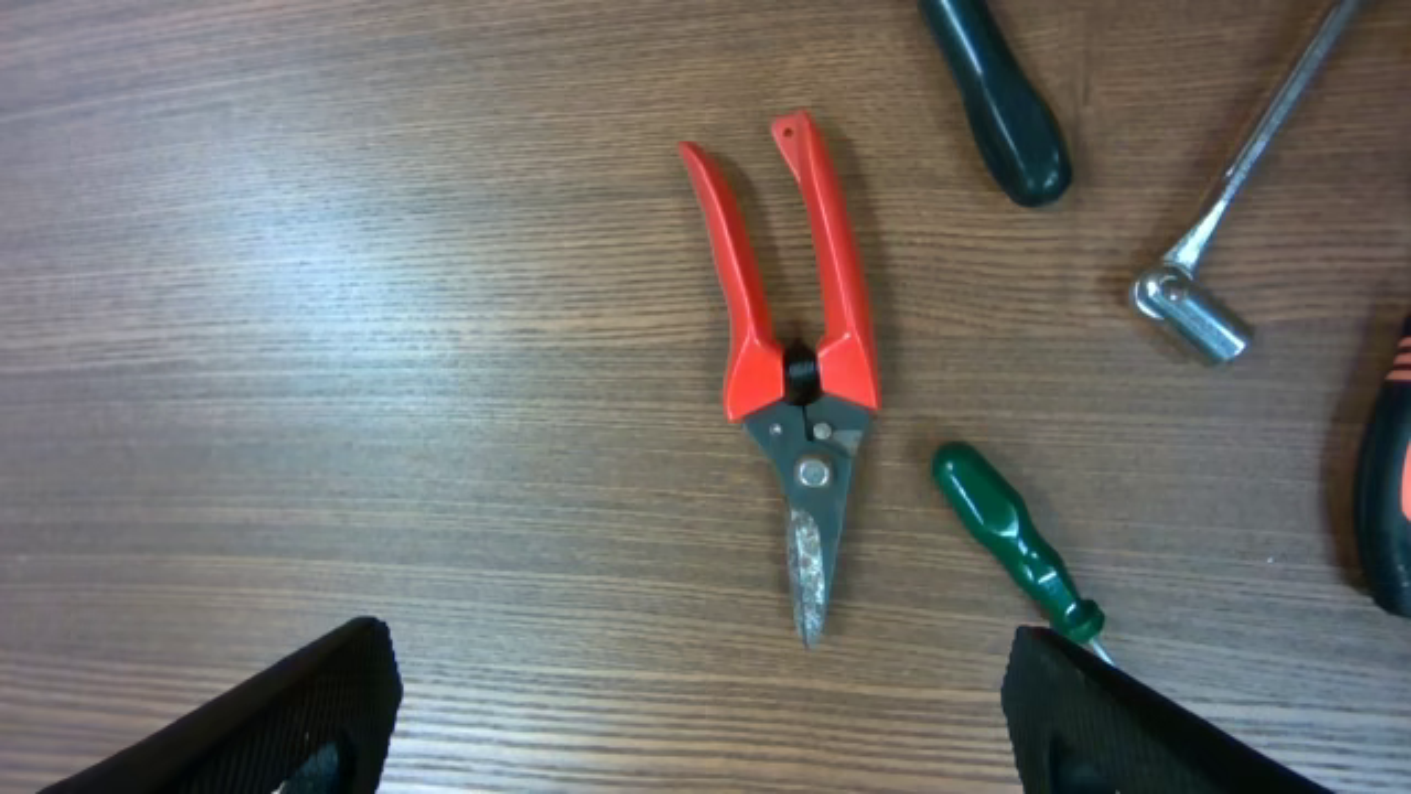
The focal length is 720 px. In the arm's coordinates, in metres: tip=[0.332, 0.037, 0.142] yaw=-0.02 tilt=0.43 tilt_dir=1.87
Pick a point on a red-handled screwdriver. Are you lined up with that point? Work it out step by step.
Red-handled screwdriver: at (1383, 462)
Spot straight below the gripper: (764, 487)
Offset right in the image ~ 0.179 m
Offset up in the image ~ 0.015 m
Image right, in the arm's axes = (cos(yaw), sin(yaw)) = (cos(-0.02), sin(-0.02)) = (1.000, -0.020)
Image up, in the arm's axes = (-sin(yaw), cos(yaw)) = (0.020, 1.000)
Move = offset right * image right + offset up * image up = 0.179 * (1.000, -0.020) + 0.015 * (0.020, 1.000) = (0.179, 0.011) m
Target = tip + move = (0.332, 0.037) + (0.179, 0.011) = (0.511, 0.048) m
Distance to move = sqrt(0.179**2 + 0.011**2) = 0.179 m
Lined up (within 0.02 m)? 0.179 >= 0.02, so no
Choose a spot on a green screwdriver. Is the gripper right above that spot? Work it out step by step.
Green screwdriver: at (986, 503)
Spot straight below the gripper: (764, 487)
Offset right in the image ~ 0.069 m
Offset up in the image ~ -0.001 m
Image right, in the arm's axes = (cos(yaw), sin(yaw)) = (cos(-0.02), sin(-0.02)) = (1.000, -0.020)
Image up, in the arm's axes = (-sin(yaw), cos(yaw)) = (0.020, 1.000)
Move = offset right * image right + offset up * image up = 0.069 * (1.000, -0.020) + (-0.001) * (0.020, 1.000) = (0.069, -0.002) m
Target = tip + move = (0.332, 0.037) + (0.069, -0.002) = (0.401, 0.035) m
Distance to move = sqrt(0.069**2 + (-0.002)**2) = 0.069 m
Lined up (within 0.02 m)? 0.069 >= 0.02, so no
